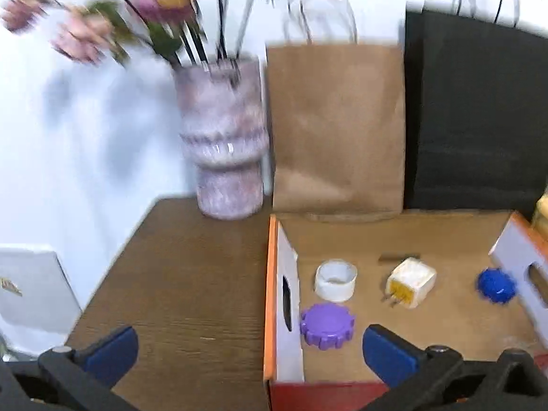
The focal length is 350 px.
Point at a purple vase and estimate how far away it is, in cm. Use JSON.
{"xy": [225, 138], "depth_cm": 46.4}
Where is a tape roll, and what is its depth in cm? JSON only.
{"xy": [336, 276], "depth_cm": 39.1}
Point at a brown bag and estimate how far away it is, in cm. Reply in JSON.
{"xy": [336, 97], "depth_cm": 47.0}
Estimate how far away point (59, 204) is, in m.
0.720
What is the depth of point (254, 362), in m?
0.321
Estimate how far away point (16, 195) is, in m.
0.723
